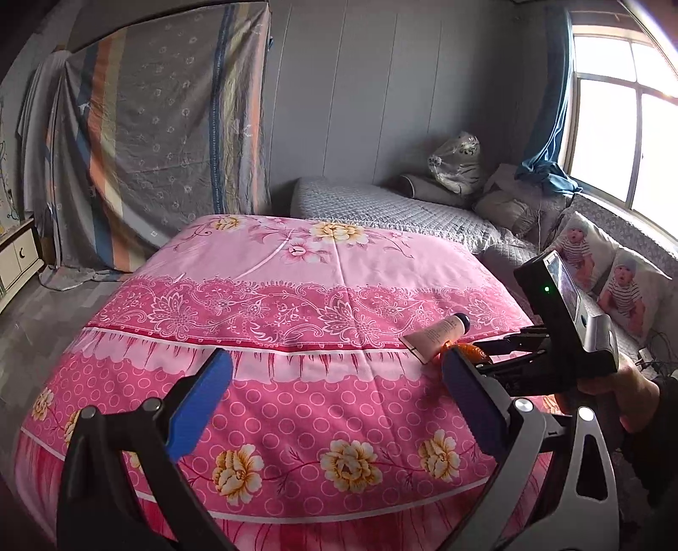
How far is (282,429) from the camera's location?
191mm

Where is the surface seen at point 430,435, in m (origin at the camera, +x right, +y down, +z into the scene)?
(0.085, 0.148, 0.198)

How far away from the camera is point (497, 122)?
5.891 ft

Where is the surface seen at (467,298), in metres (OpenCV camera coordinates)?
(0.221, 0.039, 0.408)

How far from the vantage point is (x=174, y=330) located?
266mm

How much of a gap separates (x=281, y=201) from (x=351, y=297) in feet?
5.556

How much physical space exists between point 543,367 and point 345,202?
4.143 feet

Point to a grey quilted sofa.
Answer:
(382, 204)

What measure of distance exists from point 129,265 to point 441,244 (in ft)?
5.721

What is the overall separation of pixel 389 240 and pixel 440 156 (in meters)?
1.475

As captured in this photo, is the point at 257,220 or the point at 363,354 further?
the point at 257,220

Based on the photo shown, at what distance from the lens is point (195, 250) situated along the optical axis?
0.437 meters

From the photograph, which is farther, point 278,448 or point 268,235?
point 268,235

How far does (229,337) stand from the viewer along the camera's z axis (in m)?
0.277

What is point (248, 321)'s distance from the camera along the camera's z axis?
304 mm

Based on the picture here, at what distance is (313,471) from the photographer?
16.0 cm

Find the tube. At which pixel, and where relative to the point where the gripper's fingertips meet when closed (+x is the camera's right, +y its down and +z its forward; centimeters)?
[437,335], offset (12.4, 4.1, 17.7)

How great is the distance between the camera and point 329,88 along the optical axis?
1514mm

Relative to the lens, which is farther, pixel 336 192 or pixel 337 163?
pixel 337 163
